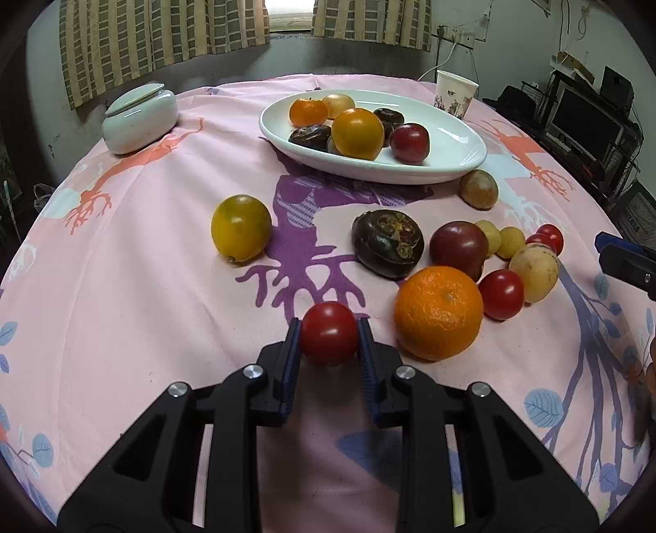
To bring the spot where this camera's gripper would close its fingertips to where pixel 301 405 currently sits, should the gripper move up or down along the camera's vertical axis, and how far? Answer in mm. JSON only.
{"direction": "down", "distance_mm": 33}

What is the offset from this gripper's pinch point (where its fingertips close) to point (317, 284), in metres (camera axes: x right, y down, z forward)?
(-0.006, -0.021, 0.013)

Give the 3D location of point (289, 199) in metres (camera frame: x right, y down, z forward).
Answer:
(-0.029, -0.046, 0.187)

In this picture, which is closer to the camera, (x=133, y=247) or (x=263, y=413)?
(x=263, y=413)

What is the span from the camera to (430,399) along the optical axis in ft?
0.207

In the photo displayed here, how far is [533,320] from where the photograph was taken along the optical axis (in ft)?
0.425

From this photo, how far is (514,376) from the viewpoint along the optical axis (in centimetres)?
10.7

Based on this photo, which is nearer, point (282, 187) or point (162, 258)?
point (162, 258)

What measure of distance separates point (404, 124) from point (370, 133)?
78 mm

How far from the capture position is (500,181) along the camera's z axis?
232mm

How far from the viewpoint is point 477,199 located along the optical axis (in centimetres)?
19.4

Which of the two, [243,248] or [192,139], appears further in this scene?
[192,139]

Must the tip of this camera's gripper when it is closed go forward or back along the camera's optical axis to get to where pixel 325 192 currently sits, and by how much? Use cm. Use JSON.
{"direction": "forward", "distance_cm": 6.1}

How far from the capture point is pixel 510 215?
0.194 meters

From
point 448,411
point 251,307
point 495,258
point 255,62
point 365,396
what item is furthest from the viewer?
point 255,62

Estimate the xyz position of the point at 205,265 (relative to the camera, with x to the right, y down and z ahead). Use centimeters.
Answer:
(-7.9, 0.3, 15.0)

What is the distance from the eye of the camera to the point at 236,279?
0.145 meters

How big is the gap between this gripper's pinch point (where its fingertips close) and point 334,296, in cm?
1.7

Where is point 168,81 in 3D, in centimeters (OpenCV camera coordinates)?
(-64.1, -72.0, 66.9)

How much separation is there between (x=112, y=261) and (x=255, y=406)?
0.172 m

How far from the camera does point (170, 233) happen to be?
6.51 inches

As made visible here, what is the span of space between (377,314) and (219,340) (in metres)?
0.087

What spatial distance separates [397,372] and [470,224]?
10.5 cm

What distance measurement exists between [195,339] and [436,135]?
339 millimetres

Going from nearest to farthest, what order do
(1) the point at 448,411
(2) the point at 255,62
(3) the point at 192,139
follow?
(1) the point at 448,411
(3) the point at 192,139
(2) the point at 255,62

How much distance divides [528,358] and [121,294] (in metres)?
0.273

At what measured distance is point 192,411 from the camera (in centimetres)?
5.9
